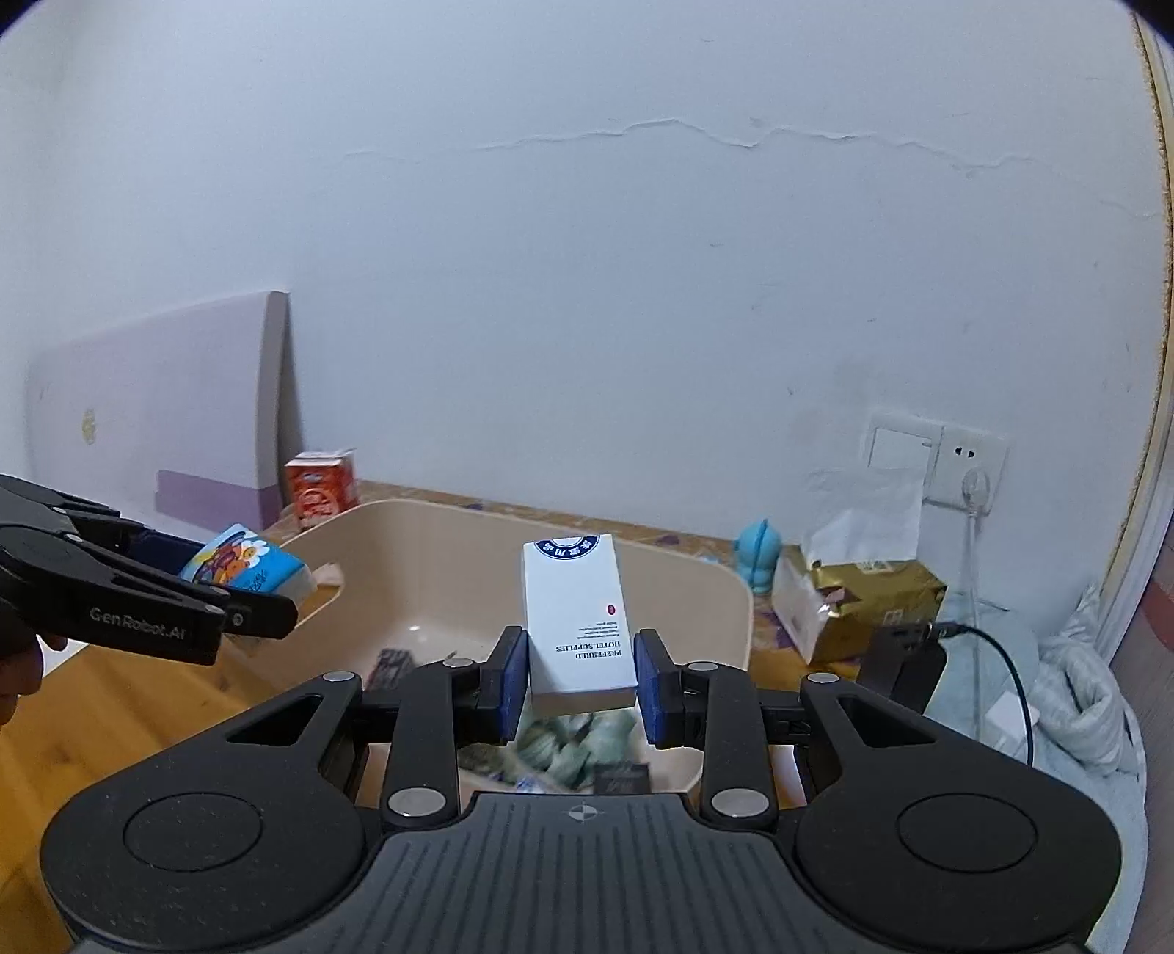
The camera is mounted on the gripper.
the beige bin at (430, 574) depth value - 418 millimetres
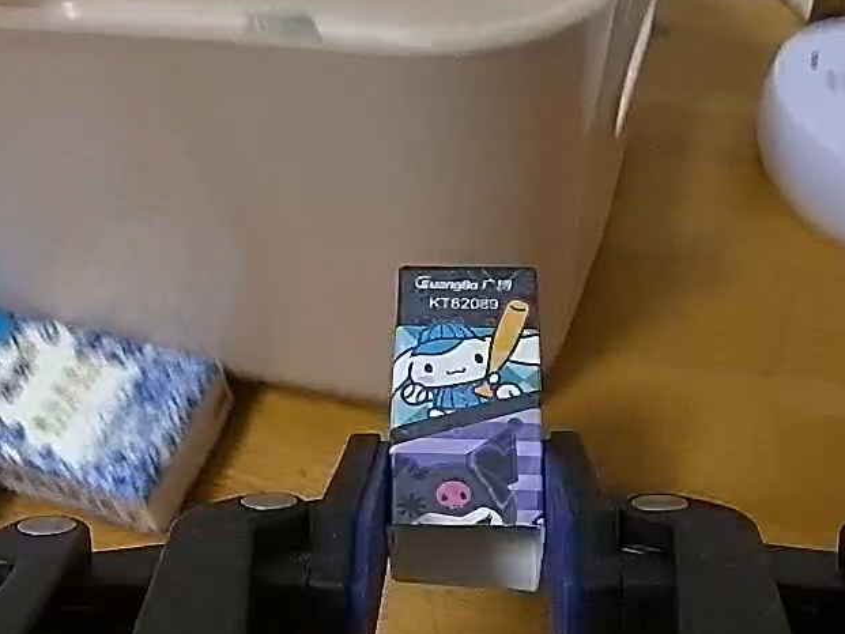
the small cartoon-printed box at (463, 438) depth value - 130 millimetres
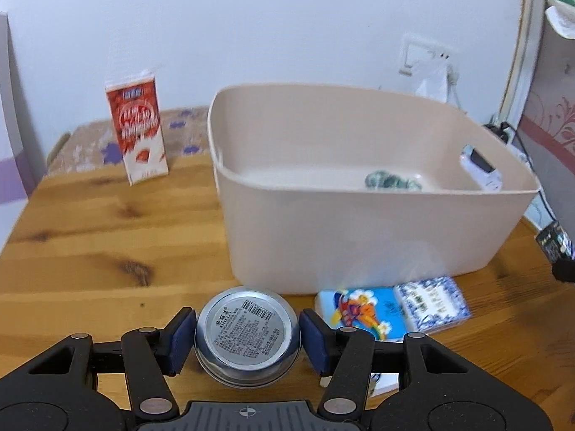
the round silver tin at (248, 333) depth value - 127 millimetres
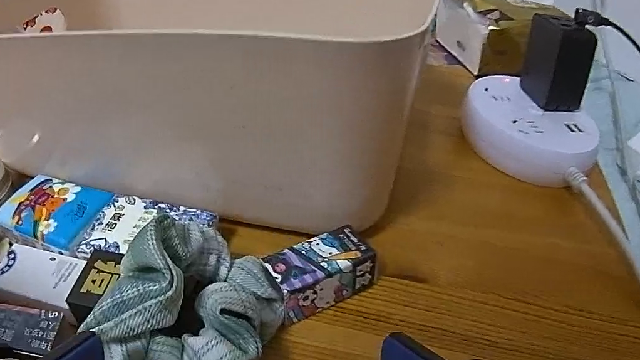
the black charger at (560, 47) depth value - 252 millimetres
